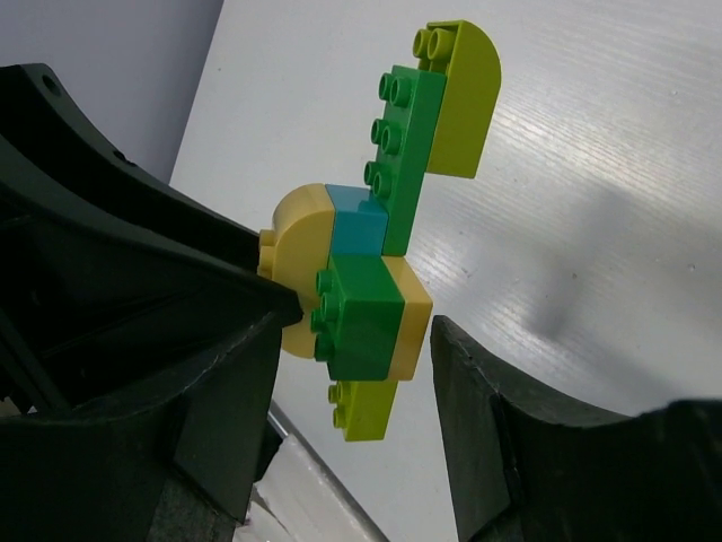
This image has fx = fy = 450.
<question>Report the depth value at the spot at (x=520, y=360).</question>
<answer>It's about 0.316 m away.</answer>
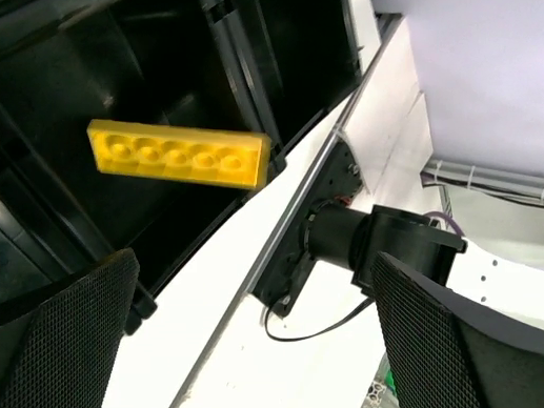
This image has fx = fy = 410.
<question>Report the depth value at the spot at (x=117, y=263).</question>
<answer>It's about 0.132 m away.</answer>
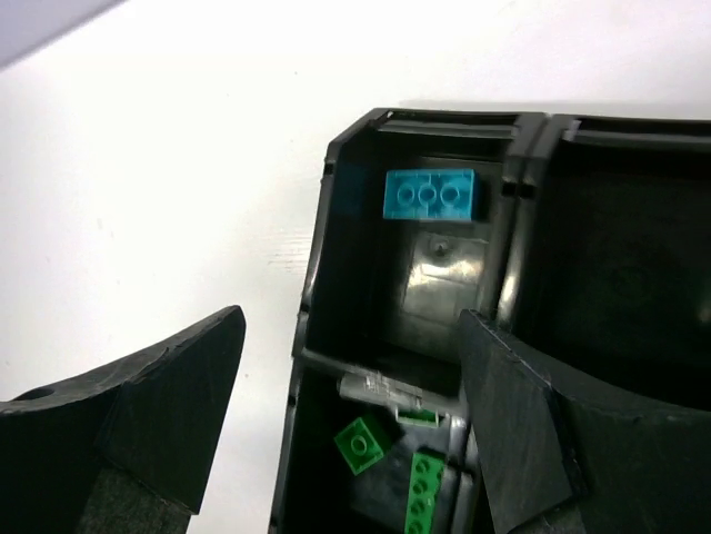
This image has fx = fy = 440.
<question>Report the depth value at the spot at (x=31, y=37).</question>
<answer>It's about 0.562 m away.</answer>
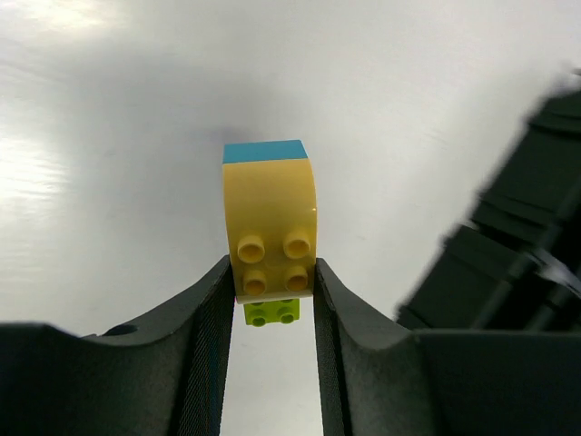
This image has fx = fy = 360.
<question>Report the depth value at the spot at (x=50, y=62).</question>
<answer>It's about 0.181 m away.</answer>
